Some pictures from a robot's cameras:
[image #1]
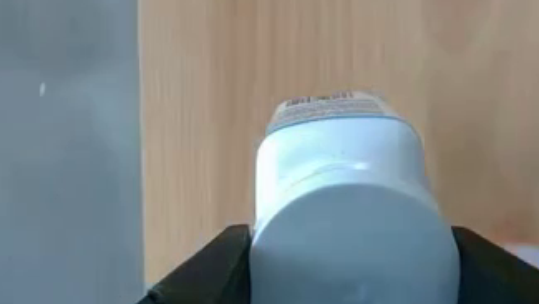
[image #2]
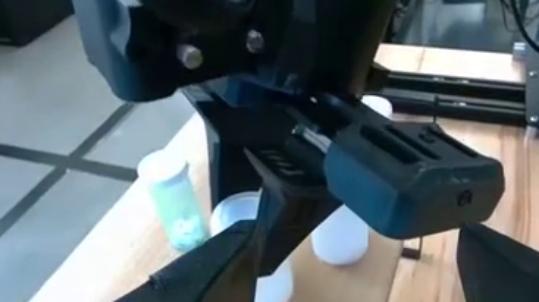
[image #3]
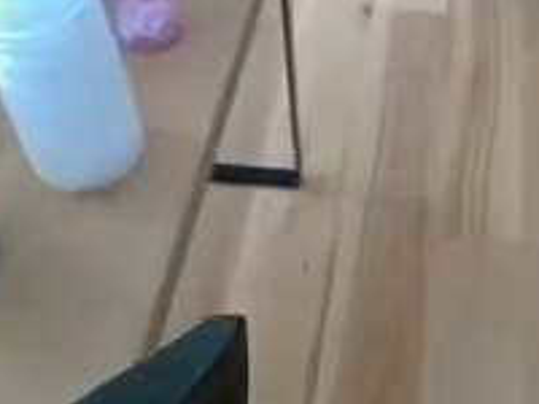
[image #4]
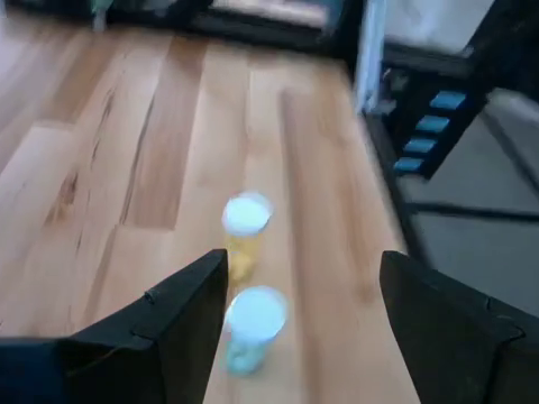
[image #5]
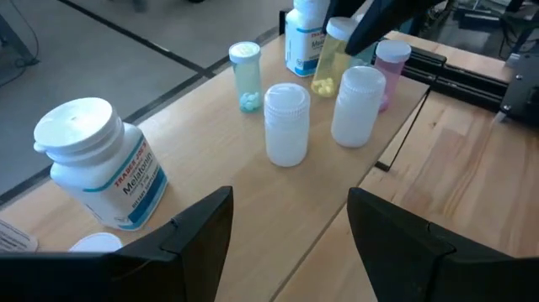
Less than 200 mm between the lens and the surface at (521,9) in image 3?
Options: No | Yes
No
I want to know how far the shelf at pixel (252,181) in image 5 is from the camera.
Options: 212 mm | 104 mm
212 mm
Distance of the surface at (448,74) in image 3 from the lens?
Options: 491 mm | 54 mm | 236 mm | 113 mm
491 mm
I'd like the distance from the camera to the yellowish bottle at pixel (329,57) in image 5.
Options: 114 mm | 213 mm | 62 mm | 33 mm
213 mm
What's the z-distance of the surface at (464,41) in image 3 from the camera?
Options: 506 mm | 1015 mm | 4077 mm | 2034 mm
506 mm
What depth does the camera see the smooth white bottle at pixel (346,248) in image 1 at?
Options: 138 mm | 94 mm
94 mm
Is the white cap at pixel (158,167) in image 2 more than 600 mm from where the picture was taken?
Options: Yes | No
No
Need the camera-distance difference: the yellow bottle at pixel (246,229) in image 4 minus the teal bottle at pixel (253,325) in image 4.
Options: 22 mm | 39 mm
39 mm
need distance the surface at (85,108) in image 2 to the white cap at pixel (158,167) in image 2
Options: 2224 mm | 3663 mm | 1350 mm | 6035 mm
2224 mm
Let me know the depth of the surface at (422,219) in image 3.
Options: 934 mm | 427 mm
427 mm
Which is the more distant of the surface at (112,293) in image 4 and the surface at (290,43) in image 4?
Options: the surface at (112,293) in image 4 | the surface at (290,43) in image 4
the surface at (290,43) in image 4
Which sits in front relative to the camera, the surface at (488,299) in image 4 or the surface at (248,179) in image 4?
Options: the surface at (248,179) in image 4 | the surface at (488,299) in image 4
the surface at (488,299) in image 4
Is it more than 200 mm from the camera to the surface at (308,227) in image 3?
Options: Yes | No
Yes
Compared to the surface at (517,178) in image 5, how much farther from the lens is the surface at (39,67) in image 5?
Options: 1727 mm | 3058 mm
1727 mm
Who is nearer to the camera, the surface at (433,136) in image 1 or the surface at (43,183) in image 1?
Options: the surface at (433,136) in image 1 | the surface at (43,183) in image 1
the surface at (433,136) in image 1
